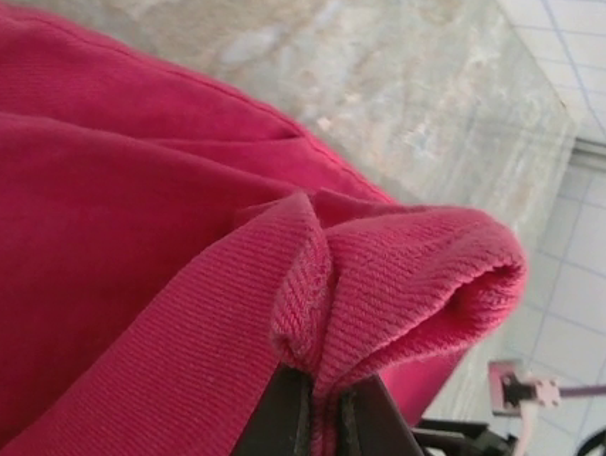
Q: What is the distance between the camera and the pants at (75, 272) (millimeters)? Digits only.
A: 184
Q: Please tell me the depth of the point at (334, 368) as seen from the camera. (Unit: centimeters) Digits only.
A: 8.7
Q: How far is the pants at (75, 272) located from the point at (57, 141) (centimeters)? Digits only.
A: 4.5
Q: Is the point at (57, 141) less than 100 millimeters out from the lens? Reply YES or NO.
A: NO
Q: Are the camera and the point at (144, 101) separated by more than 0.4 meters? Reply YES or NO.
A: NO
